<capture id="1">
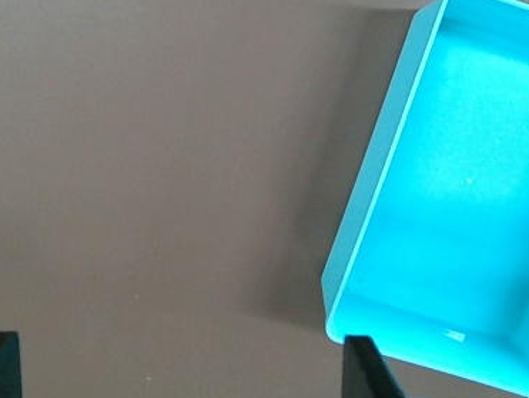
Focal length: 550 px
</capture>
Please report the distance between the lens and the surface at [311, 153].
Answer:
22.2 inches.
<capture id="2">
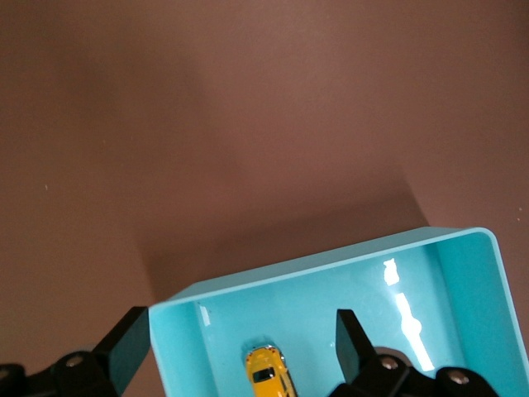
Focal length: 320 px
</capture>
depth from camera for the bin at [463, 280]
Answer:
13.0 inches.
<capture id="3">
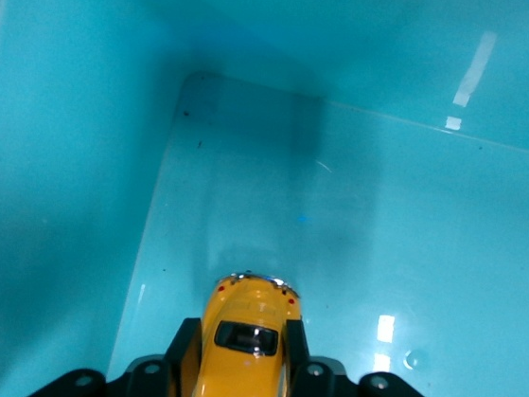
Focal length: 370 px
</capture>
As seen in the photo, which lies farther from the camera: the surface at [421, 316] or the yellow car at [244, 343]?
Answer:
The surface at [421, 316].
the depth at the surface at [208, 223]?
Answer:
7.3 inches.
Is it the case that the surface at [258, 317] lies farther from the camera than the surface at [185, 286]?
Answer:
No.
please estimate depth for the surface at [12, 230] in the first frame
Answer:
22.4 inches.
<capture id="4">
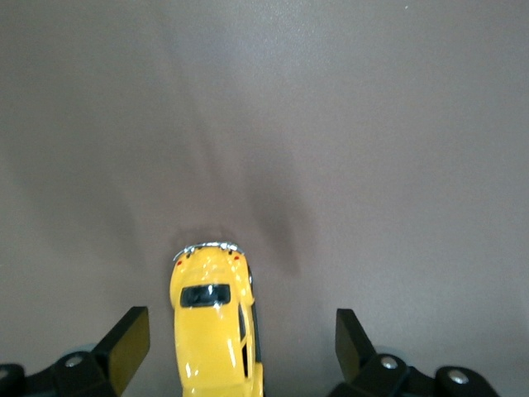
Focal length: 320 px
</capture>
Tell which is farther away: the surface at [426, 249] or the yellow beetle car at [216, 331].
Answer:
The surface at [426, 249].
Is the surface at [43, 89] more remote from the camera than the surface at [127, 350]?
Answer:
Yes.
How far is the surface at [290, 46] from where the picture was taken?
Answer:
7.1 inches.
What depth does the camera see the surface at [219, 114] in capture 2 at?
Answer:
15.1 inches.
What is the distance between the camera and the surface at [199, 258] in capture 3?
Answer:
7.4 inches.
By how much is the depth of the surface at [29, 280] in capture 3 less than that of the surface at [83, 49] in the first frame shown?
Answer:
15.7 inches.
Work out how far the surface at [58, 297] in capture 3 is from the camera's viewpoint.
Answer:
5.7 inches.
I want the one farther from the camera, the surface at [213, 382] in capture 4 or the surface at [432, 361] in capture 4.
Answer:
The surface at [432, 361] in capture 4.
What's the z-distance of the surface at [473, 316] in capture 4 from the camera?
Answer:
7.6 inches.
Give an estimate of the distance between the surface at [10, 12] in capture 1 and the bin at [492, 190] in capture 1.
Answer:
20.3 inches.
